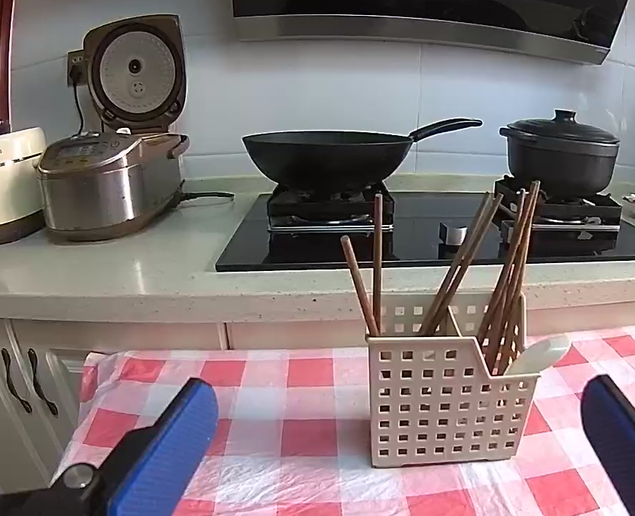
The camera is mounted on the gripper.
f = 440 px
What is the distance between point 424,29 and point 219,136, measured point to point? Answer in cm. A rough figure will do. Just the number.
54
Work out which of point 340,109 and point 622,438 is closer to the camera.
point 622,438
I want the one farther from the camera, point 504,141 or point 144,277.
point 504,141
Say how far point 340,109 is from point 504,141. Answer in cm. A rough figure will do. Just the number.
43
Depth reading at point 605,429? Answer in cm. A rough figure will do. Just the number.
9
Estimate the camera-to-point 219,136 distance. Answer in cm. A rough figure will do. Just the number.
105
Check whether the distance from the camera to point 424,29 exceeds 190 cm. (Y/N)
N.
